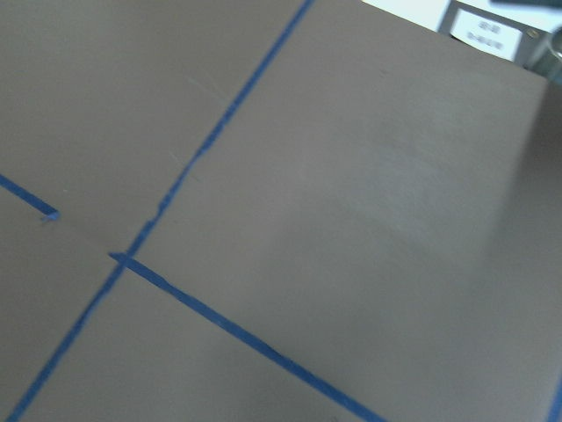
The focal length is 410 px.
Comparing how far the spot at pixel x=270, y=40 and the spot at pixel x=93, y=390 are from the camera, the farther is the spot at pixel x=270, y=40.
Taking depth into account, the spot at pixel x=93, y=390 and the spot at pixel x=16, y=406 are 70 mm apart.
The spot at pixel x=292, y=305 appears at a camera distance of 383 mm.
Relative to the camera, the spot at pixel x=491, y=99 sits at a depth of 443 mm.
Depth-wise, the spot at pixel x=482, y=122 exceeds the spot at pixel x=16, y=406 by 75 mm.
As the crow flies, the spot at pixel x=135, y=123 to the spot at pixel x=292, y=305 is 261 mm.
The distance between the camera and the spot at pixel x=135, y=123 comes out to 449 mm.
